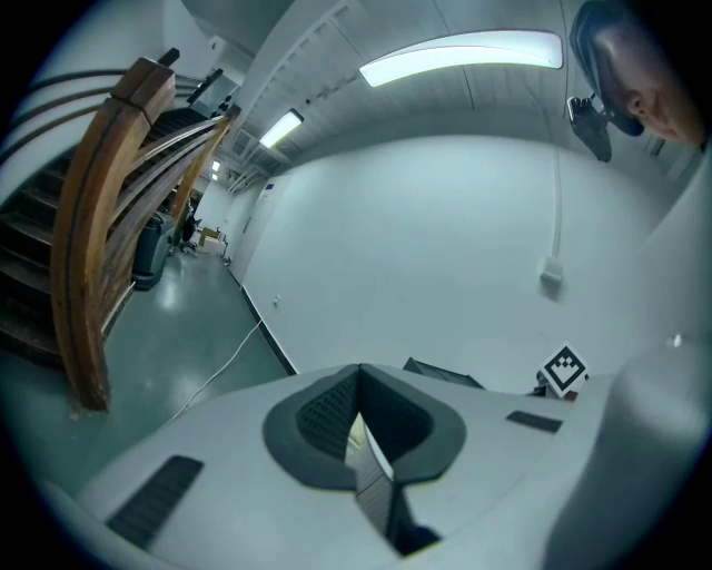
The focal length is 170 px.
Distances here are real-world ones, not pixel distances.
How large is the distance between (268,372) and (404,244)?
1.329 metres

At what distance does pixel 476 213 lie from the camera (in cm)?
69.7

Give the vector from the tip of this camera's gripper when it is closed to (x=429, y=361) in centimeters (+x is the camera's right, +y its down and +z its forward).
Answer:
(32.4, 29.7, 56.9)

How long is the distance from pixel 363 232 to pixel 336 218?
1.140 ft

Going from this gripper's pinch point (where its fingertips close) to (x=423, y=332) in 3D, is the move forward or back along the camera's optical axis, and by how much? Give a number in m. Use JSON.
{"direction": "forward", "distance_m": 0.623}

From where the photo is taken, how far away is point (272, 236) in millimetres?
2033

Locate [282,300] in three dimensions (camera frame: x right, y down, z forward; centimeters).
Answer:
(-69.4, 15.6, 149.6)

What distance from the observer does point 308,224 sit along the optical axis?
5.086 feet

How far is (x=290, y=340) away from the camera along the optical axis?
1.287 metres

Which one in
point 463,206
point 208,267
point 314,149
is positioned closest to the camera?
point 463,206

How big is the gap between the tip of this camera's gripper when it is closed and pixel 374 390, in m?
0.023

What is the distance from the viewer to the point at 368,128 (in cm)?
146.4

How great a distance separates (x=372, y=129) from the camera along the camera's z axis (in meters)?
1.418

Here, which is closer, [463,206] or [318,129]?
[463,206]

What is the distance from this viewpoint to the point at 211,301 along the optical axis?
1.622 meters

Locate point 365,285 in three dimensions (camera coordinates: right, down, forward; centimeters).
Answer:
(5.6, 1.3, 99.1)

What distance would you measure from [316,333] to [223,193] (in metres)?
6.672

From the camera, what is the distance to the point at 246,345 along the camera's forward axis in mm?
1282

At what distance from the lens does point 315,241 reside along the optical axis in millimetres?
1407

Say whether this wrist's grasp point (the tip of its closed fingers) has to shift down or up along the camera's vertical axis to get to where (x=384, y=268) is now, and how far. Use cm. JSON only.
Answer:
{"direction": "up", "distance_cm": 13.6}

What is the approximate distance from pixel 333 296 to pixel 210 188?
21.903ft

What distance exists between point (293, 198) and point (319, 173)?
1.613ft

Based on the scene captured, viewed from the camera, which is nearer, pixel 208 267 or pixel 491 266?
pixel 491 266

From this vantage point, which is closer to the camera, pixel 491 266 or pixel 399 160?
pixel 491 266

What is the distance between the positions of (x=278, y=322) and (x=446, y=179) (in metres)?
1.702

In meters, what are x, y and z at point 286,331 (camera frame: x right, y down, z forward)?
(-0.594, 0.409, 1.347)

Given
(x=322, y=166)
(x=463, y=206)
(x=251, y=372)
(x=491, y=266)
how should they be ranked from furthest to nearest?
(x=322, y=166), (x=251, y=372), (x=463, y=206), (x=491, y=266)
